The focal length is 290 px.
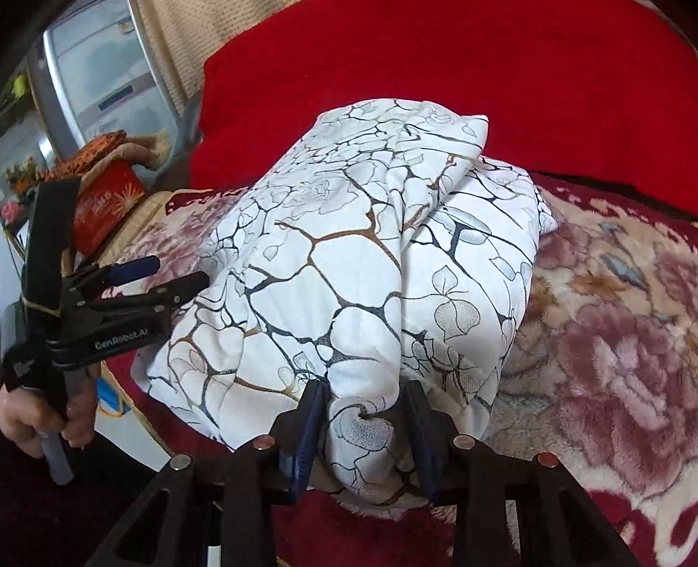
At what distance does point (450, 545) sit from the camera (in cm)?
8.4

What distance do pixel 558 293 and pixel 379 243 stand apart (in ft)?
0.505

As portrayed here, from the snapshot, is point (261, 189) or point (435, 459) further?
point (261, 189)

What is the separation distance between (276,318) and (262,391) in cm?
3.2

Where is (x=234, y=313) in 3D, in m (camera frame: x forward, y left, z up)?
(0.133, 0.057, -0.014)

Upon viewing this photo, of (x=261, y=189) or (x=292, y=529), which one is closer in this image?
(x=292, y=529)

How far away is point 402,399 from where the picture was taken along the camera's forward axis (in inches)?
3.92

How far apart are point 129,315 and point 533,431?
226 millimetres

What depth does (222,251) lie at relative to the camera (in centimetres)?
19.4

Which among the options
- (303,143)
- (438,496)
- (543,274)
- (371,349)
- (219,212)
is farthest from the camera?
(219,212)

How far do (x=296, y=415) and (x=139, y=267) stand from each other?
216mm

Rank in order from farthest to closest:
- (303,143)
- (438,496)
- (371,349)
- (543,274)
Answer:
(303,143)
(543,274)
(371,349)
(438,496)

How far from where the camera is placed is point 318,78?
0.516 meters

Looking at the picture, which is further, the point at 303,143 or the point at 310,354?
the point at 303,143

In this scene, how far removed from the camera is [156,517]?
0.138 feet

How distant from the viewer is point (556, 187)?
280 mm

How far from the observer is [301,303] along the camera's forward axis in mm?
115

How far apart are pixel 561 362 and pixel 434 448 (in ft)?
0.411

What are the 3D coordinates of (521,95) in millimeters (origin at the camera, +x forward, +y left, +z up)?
(316, -263, 308)

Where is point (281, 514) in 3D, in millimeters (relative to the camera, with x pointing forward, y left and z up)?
(120, 41, -131)

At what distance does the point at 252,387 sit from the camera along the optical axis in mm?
112

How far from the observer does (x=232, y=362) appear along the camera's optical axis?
0.119 meters

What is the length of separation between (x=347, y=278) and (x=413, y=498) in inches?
3.66
